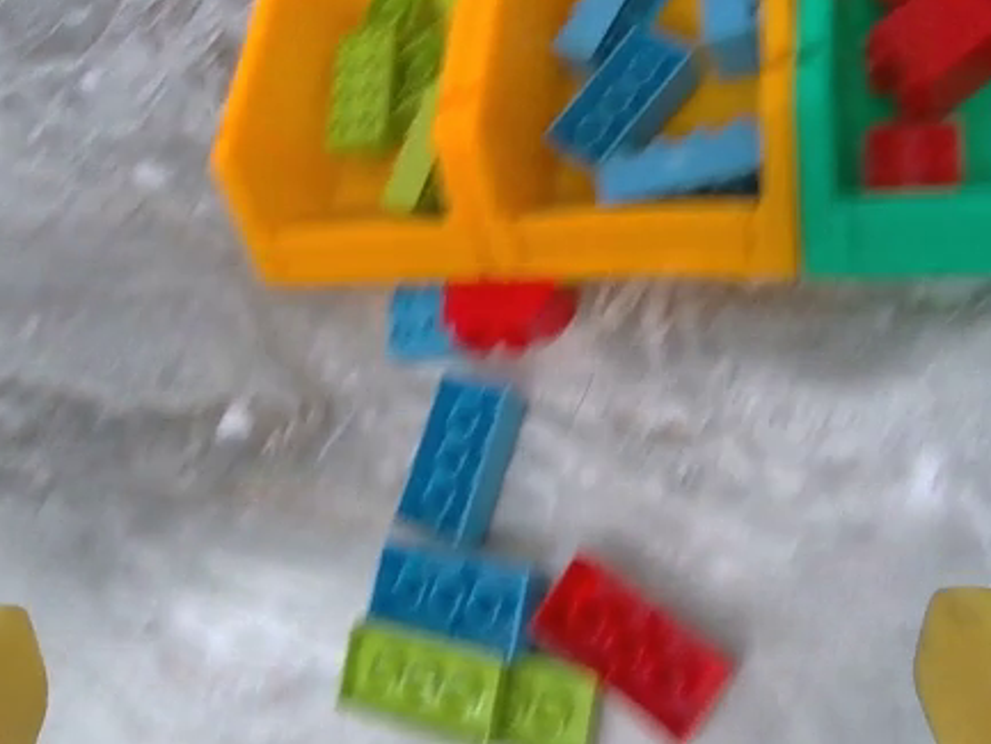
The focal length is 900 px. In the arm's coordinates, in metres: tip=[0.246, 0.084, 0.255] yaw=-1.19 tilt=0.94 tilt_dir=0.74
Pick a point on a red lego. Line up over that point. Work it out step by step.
Red lego: at (591, 619)
Going straight down, the gripper lands at: (804, 669)
Offset right in the picture ≈ -0.066 m
Offset up in the picture ≈ 0.019 m
Picture right, in the arm's axes = (cos(yaw), sin(yaw)) = (cos(-1.19), sin(-1.19)) = (0.372, -0.928)
Picture up, in the arm's axes = (-sin(yaw), cos(yaw)) = (0.928, 0.372)
Move = offset right × picture right + offset up × picture up = -0.066 × (0.372, -0.928) + 0.019 × (0.928, 0.372) = (-0.007, 0.068) m
Goal = tip + move = (0.246, 0.084) + (-0.007, 0.068) = (0.239, 0.152) m
Distance to move = √((-0.007)² + 0.068²) = 0.068 m
Lined up to begin with (within 0.02 m)? 0.068 ≥ 0.02, so no
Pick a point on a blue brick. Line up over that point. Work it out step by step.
Blue brick: at (474, 420)
Going straight down, the gripper lands at: (804, 669)
Offset right in the picture ≈ -0.109 m
Offset up in the picture ≈ 0.096 m
Picture right, in the arm's axes = (cos(yaw), sin(yaw)) = (cos(-1.19), sin(-1.19)) = (0.372, -0.928)
Picture up, in the arm's axes = (-sin(yaw), cos(yaw)) = (0.928, 0.372)
Move = offset right × picture right + offset up × picture up = -0.109 × (0.372, -0.928) + 0.096 × (0.928, 0.372) = (0.049, 0.137) m
Goal = tip + move = (0.246, 0.084) + (0.049, 0.137) = (0.295, 0.221) m
Distance to move = √(0.049² + 0.137²) = 0.145 m
Lined up to begin with (within 0.02 m)? 0.145 ≥ 0.02, so no
